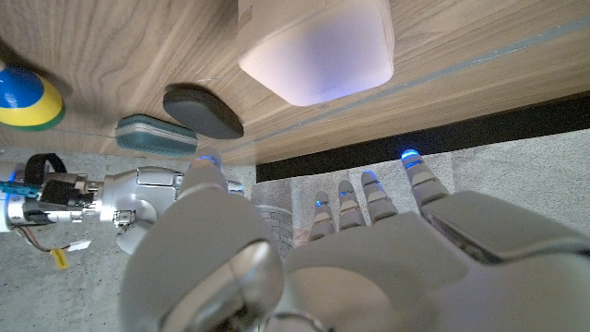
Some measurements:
As seen in the photo, which lies farther from the camera: the surface at (532, 207) or the surface at (490, 33)? The surface at (532, 207).
What's the camera's distance to the surface at (106, 64), in centimetres? 21.3 cm.
Tell me how far into the scene the surface at (360, 142) sits, measured from the camera. Give it in centimetres. 57.4 cm.
For the surface at (393, 85) and the surface at (496, 157), which is farther from the camera? The surface at (496, 157).
From where this photo was taken, how far away is the surface at (101, 107), in centimetres? 31.0 cm.
Length of the straight line joining the surface at (101, 107) and the surface at (360, 142), in centimetres? 54.5 cm.
